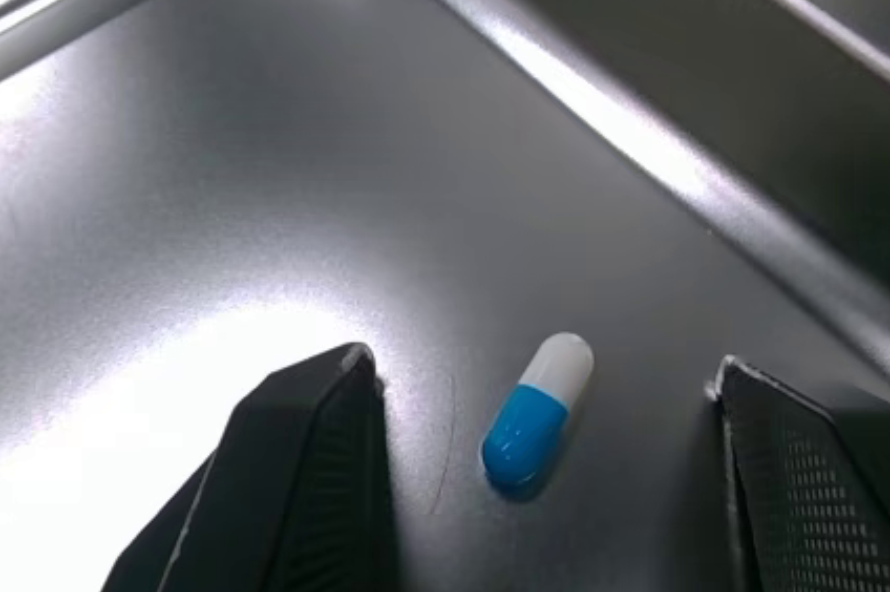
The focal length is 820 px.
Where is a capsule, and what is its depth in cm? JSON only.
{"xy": [519, 444], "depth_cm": 9.8}
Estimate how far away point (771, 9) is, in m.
0.10
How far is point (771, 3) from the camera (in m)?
0.10
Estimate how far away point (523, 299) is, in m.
0.11
